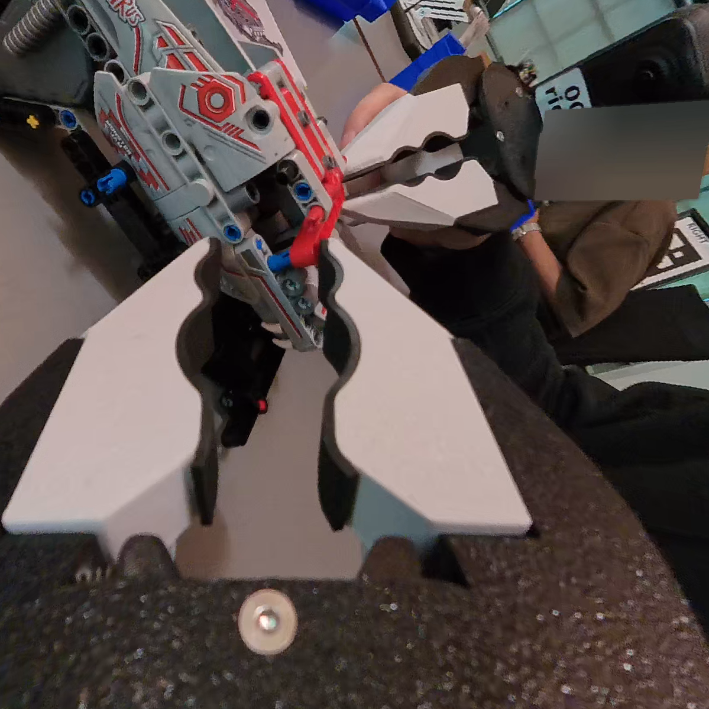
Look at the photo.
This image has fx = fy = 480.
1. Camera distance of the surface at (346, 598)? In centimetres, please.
about 5.6cm
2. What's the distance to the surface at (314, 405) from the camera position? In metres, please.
about 0.268m
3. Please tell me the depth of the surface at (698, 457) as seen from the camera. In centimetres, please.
about 35.8cm
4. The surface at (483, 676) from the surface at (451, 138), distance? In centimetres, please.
about 22.5cm
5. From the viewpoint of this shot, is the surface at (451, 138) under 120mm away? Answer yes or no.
no
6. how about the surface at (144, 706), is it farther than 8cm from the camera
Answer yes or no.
no
